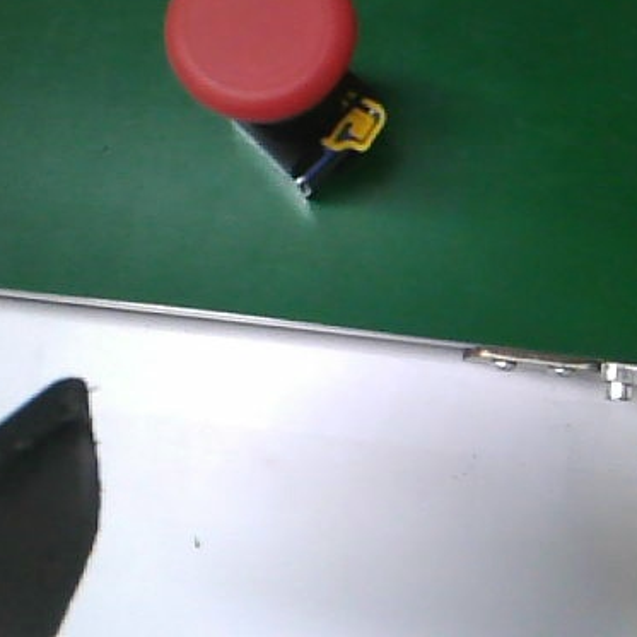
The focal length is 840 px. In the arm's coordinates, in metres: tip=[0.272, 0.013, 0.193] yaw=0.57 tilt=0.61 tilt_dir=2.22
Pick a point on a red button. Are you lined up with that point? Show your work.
Red button: at (260, 31)
Spot straight below the gripper: (418, 427)
Error right in the picture: about -0.026 m
Error up in the picture: about 0.077 m
Picture right, in the arm's axes = (cos(yaw), sin(yaw)) = (cos(0.57), sin(0.57)) = (0.842, 0.540)
Picture up, in the arm's axes = (-sin(yaw), cos(yaw)) = (-0.540, 0.842)
Move = error right * picture right + error up * picture up = -0.026 * (0.842, 0.540) + 0.077 * (-0.540, 0.842) = (-0.063, 0.051) m
New position = tip + move = (0.272, 0.013) + (-0.063, 0.051) = (0.209, 0.064) m
Distance to move = sqrt((-0.063)^2 + 0.051^2) = 0.081 m
Lined up (within 0.02 m)? 0.081 >= 0.02, so no
